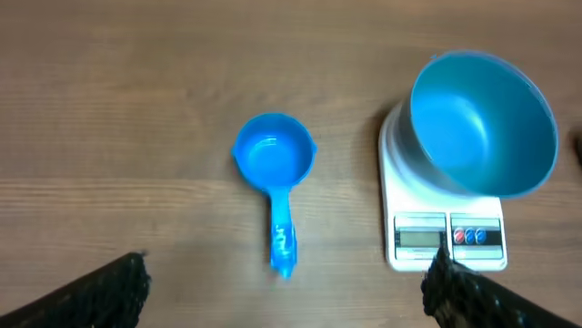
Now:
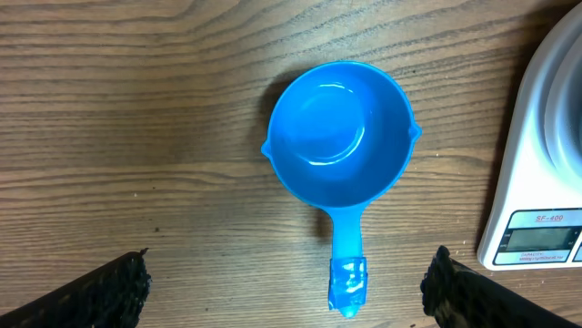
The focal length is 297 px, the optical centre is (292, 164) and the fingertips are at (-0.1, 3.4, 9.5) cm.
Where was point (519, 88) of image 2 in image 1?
[378, 144]
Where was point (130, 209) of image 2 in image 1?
[140, 208]
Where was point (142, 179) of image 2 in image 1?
[154, 188]
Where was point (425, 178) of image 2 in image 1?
[337, 197]
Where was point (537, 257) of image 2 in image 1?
[426, 254]
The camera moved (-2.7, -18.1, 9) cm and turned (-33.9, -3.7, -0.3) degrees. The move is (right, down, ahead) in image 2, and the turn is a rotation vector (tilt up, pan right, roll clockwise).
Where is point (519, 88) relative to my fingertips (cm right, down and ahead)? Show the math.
Match in image 1: (378, 144)
Lens distortion: small
Corrected for the turn = (378, 144) rotated by (33.9, 3.7, 0.3) degrees = (427, -69)
Parallax in y = -69 − 88 = -157 px
Pixels from centre = -69 − 164 = -233 px
Depth = (focal length × move down − pixels from centre × move ahead) ÷ parallax = (297 × (-18.1) − (-233) × 9) ÷ (-157) = (-5375.7 − (-2097)) ÷ (-157) = -3278.7 ÷ (-157) = 20.9 cm
Right of the camera ≈ 16.3 cm
Down from the camera ≈ -5.4 cm
Offset = (right, down, depth) − fingertips = (16.3, -5.4, 20.9) − (-0.1, 3.4, 9.5) = (16.4, -8.8, 11.4) cm
Is that point where the fingertips would close? no
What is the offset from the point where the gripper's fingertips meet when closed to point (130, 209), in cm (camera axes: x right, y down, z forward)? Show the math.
Match in image 1: (140, 208)
Lens distortion: small
Corrected for the turn = (140, 208) rotated by (33.9, 3.7, 0.3) degrees = (151, 23)
Parallax in y = 23 − 209 = -186 px
Pixels from centre = 23 − 164 = -141 px
Depth = (focal length × move down − pixels from centre × move ahead) ÷ parallax = (297 × (-18.1) − (-141) × 9) ÷ (-186) = (-5375.7 − (-1269)) ÷ (-186) = -4106.7 ÷ (-186) = 22.1 cm
Right of the camera ≈ -12.2 cm
Down from the camera ≈ 3.3 cm
Offset = (right, down, depth) − fingertips = (-12.2, 3.3, 22.1) − (-0.1, 3.4, 9.5) = (-12.1, -0.1, 12.6) cm
Is that point where the fingertips would close? no
